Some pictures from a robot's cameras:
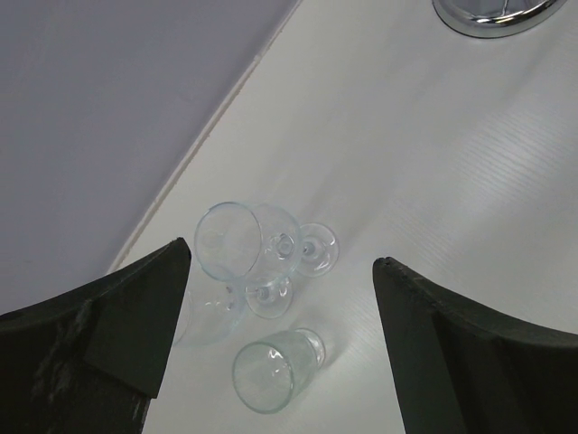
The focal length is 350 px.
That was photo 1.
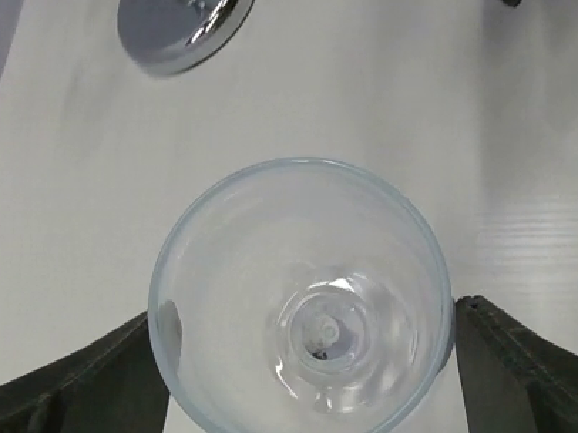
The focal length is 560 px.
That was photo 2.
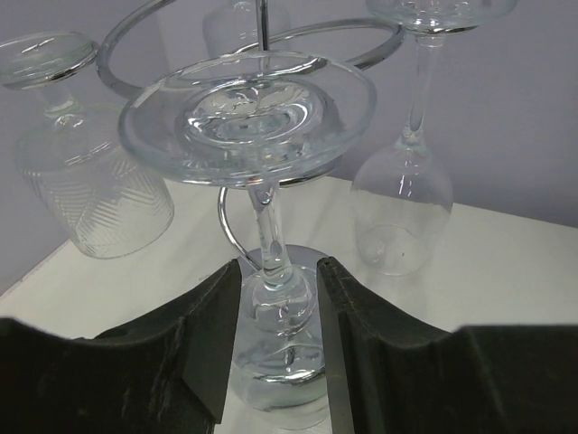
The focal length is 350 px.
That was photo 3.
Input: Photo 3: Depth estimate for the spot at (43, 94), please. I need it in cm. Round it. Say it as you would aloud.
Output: seventeen centimetres
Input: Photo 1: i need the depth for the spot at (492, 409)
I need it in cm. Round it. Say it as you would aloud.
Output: seven centimetres
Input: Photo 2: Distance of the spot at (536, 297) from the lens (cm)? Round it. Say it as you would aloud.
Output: twenty-eight centimetres
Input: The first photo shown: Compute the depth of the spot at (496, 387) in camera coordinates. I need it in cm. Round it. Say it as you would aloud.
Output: seven centimetres
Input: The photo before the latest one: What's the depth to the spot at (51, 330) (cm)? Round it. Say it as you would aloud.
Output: forty-eight centimetres
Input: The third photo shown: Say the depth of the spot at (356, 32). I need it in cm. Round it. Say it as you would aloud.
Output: thirty-eight centimetres
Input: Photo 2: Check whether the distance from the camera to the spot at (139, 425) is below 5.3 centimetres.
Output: nope
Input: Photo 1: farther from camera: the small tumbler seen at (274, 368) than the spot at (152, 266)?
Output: yep
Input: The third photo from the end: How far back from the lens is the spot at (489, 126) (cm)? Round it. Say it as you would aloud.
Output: thirty-nine centimetres
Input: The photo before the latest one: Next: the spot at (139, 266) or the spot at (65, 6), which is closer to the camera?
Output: the spot at (139, 266)
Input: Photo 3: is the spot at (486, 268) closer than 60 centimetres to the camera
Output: yep
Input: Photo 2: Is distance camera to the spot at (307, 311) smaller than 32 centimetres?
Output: yep
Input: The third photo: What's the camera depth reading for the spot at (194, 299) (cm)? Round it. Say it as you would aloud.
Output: ten centimetres
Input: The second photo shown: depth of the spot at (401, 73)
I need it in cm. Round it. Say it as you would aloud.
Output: thirty-seven centimetres
